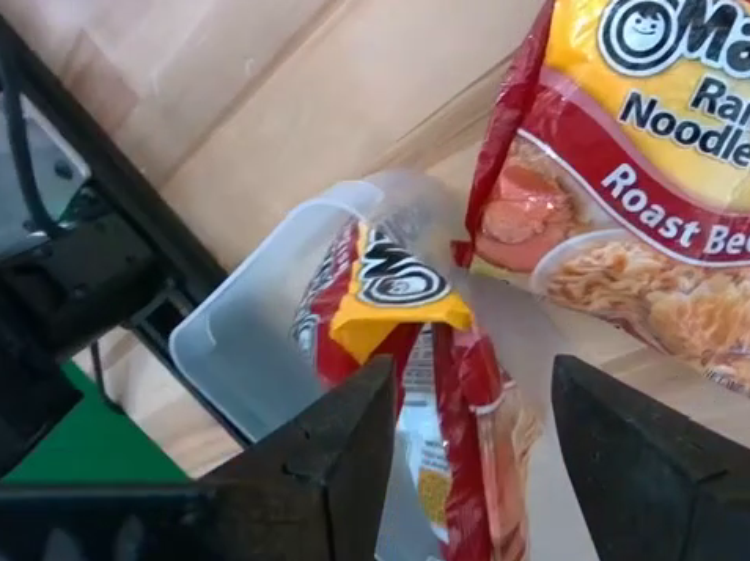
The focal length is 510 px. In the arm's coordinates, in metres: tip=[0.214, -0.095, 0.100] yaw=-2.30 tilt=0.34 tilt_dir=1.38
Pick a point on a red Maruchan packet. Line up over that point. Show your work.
Red Maruchan packet: pixel (423, 354)
Going straight down, the gripper lands at: (486, 347)
Gap right in the image ≈ -0.015 m
Gap up in the image ≈ -0.006 m
Image right, in the arm's axes = (cos(yaw), sin(yaw)) = (cos(-2.30), sin(-2.30)) = (-0.666, -0.746)
Image up, in the arm's axes = (-sin(yaw), cos(yaw)) = (0.746, -0.666)
Move = gap right × image right + gap up × image up = -0.015 × (-0.666, -0.746) + (-0.006) × (0.746, -0.666) = (0.006, 0.015) m
Target = tip + move = (0.214, -0.095) + (0.006, 0.015) = (0.220, -0.080) m
Distance to move = √(0.006² + 0.015²) = 0.016 m
Lined up before the move (within 0.02 m)? 0.016 < 0.02, so yes
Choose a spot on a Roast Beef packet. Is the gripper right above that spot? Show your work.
Roast Beef packet: pixel (708, 187)
Going straight down, the gripper lands at: (486, 347)
Gap right in the image ≈ 0.054 m
Gap up in the image ≈ 0.020 m
Image right, in the arm's axes = (cos(yaw), sin(yaw)) = (cos(-2.30), sin(-2.30)) = (-0.666, -0.746)
Image up, in the arm's axes = (-sin(yaw), cos(yaw)) = (0.746, -0.666)
Move = gap right × image right + gap up × image up = 0.054 × (-0.666, -0.746) + 0.020 × (0.746, -0.666) = (-0.021, -0.054) m
Target = tip + move = (0.214, -0.095) + (-0.021, -0.054) = (0.193, -0.149) m
Distance to move = √((-0.021)² + (-0.054)²) = 0.058 m
Lined up (within 0.02 m)? 0.058 ≥ 0.02, so no
